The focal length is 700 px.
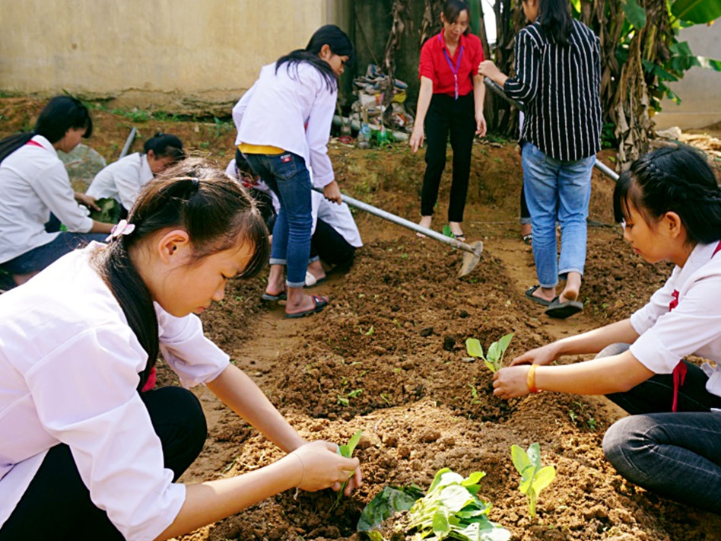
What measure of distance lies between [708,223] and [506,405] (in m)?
1.12

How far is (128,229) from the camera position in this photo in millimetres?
1616

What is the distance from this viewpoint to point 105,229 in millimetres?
4319

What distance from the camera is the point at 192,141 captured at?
6.27m

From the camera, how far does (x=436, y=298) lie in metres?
4.21

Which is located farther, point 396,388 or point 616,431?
point 396,388

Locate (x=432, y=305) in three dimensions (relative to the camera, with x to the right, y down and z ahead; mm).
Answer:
(428, 208, 4151)

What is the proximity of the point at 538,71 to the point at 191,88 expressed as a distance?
393 centimetres

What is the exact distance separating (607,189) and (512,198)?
34.1 inches

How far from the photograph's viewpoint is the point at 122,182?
459 cm

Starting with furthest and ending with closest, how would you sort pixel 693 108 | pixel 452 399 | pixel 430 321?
pixel 693 108, pixel 430 321, pixel 452 399

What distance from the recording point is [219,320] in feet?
13.2

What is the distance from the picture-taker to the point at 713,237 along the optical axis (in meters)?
2.14

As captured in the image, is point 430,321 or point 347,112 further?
point 347,112

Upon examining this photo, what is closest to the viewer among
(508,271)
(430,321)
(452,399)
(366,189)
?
(452,399)

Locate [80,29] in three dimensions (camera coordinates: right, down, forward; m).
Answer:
(-2.67, -2.30, 6.70)

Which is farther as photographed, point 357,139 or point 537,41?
point 357,139

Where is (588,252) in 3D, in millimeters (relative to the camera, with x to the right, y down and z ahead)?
(1679, -135, 5127)

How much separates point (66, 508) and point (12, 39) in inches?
252

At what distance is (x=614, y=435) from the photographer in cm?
224

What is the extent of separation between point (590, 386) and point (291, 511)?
103 centimetres

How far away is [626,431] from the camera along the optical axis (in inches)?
86.9

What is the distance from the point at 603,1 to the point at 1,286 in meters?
5.22
